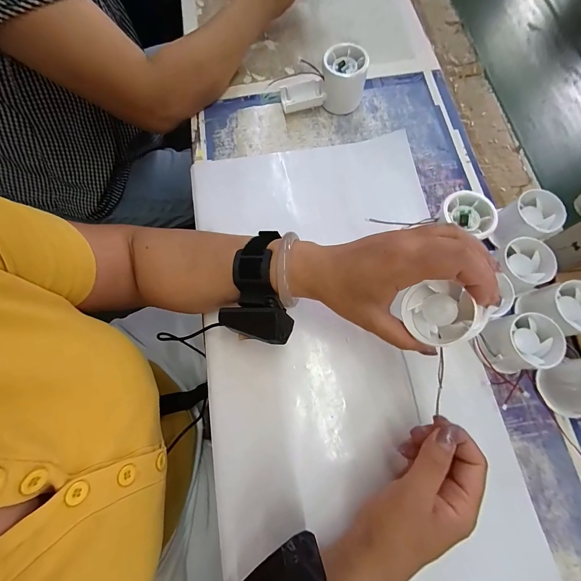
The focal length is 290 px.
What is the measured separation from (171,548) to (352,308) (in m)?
0.39

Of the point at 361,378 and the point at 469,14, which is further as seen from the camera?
the point at 469,14

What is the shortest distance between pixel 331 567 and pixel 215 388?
0.575 ft

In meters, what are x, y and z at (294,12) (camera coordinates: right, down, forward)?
(0.007, -0.444, 0.464)

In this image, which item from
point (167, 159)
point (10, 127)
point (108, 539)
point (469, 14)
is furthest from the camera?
point (469, 14)

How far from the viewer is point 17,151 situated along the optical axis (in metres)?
0.46

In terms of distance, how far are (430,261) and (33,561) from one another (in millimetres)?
283

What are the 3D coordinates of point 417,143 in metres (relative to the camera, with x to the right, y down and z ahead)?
(0.173, -0.201, 0.396)

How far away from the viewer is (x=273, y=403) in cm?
30.1

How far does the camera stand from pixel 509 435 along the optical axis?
0.29 meters

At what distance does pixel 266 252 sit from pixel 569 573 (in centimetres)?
38.8

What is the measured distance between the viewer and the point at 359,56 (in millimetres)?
371

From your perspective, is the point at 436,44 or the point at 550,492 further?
the point at 436,44

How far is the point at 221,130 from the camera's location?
405mm

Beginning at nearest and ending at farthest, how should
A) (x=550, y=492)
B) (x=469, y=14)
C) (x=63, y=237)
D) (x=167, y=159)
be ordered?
1. (x=63, y=237)
2. (x=550, y=492)
3. (x=167, y=159)
4. (x=469, y=14)

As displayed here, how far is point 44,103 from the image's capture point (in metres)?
0.40

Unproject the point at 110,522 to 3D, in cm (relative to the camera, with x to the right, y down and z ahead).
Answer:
(-11.6, 14.9, 18.7)

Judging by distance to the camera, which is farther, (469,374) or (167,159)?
(167,159)

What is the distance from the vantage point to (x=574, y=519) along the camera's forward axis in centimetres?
26.7

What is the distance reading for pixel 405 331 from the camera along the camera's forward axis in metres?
0.23

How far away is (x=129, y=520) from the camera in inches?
7.71

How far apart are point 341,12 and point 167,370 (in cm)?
62.7

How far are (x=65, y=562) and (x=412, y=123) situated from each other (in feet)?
1.78
